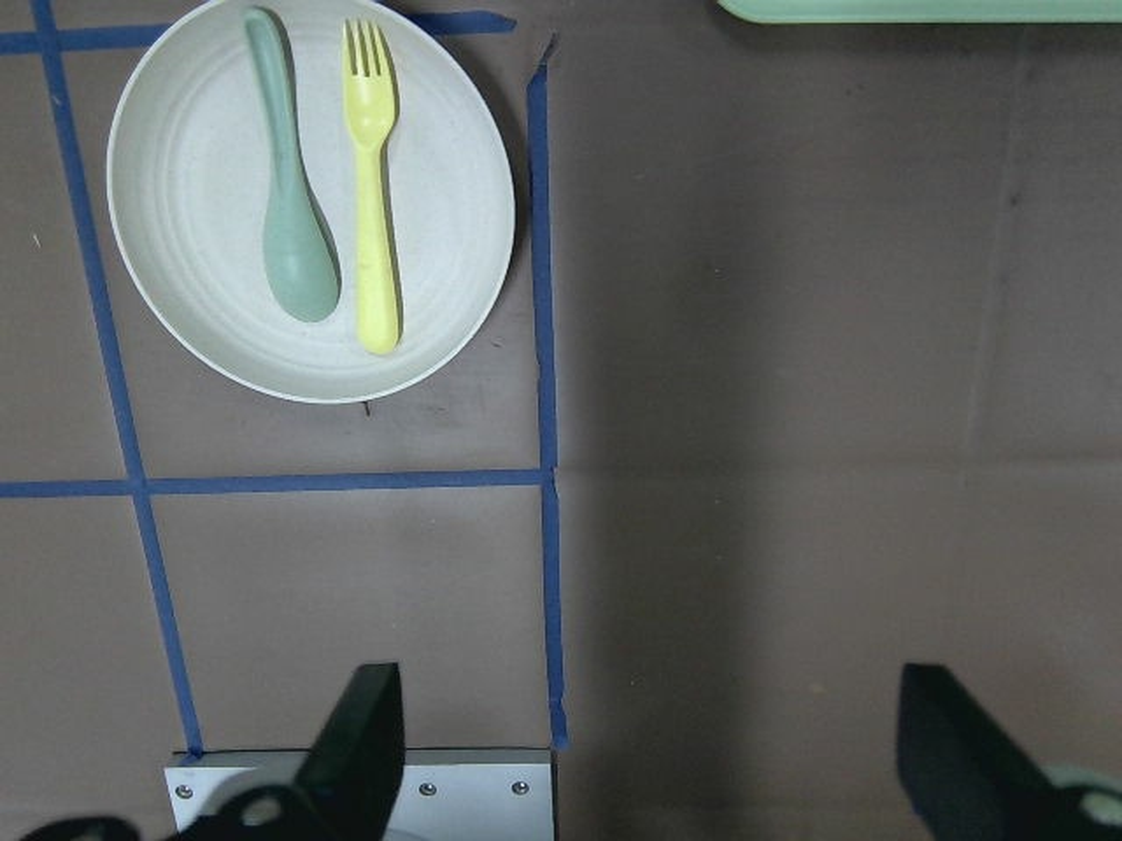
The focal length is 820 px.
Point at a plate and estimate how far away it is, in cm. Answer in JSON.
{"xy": [188, 141], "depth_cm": 41.7}
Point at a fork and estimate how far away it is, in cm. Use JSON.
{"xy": [369, 69], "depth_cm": 40.3}
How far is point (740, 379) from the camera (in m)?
0.46
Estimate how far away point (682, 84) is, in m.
0.41
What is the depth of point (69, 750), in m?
0.54
